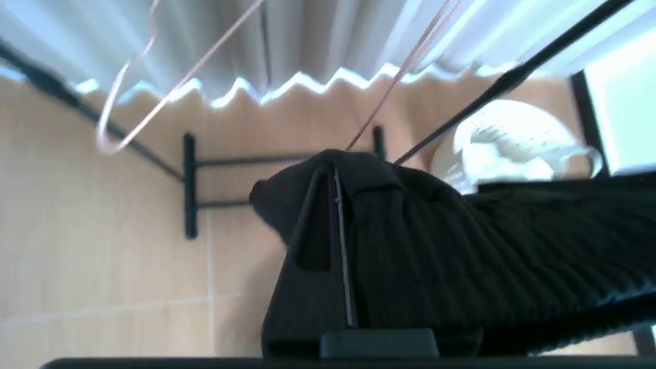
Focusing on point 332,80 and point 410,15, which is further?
point 332,80

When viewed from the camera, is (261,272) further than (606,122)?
No

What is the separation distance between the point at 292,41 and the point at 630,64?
1.34m

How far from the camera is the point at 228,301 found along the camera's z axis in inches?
47.21

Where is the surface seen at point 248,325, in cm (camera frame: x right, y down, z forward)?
(-27.2, 50.3, 119.0)

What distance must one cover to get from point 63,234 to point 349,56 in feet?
4.02

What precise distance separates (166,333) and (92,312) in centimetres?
25.7

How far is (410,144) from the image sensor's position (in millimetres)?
1423

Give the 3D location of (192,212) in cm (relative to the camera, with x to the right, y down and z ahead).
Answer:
(-48.8, 10.5, 123.3)

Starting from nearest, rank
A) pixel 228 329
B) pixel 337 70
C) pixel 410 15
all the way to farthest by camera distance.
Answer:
pixel 410 15 < pixel 228 329 < pixel 337 70

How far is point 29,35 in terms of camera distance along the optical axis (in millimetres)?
914

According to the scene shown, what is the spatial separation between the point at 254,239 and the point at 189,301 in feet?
1.02

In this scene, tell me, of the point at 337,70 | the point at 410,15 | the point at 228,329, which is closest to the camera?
the point at 410,15

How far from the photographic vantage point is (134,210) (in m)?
1.22

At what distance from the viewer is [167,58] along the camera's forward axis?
1110 mm

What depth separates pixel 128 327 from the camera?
1.13m

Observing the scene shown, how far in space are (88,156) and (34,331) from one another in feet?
2.01

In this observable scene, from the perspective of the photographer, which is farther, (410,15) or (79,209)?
(79,209)

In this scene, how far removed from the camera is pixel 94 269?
1.16 metres

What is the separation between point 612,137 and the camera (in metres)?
1.41

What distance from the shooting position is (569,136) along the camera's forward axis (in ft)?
3.74

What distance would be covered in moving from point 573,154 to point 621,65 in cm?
58.8

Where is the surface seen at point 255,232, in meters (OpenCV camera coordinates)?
(-0.262, 0.181, 1.270)
